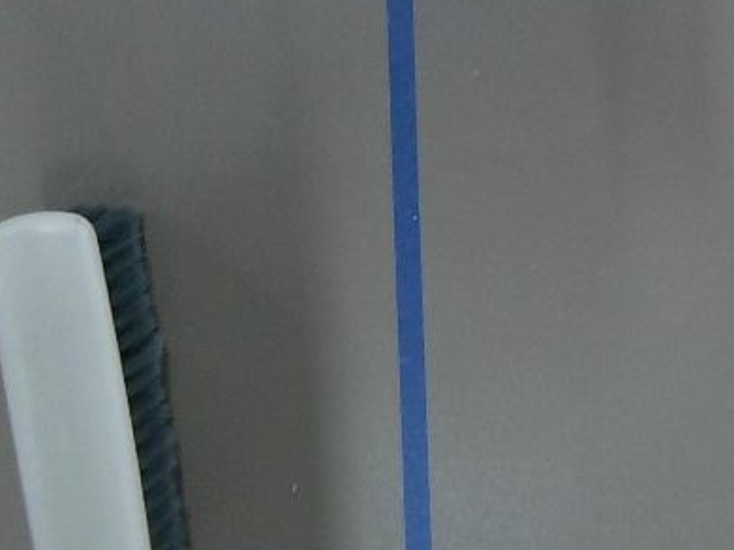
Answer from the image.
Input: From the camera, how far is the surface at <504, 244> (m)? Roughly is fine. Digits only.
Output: 0.33
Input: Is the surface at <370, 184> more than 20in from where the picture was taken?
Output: no
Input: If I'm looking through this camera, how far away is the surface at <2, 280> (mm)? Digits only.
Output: 291
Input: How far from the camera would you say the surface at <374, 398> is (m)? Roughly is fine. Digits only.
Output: 0.34
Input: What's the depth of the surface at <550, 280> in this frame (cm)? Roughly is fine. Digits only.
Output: 32
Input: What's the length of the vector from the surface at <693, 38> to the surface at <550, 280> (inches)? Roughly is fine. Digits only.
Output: 4
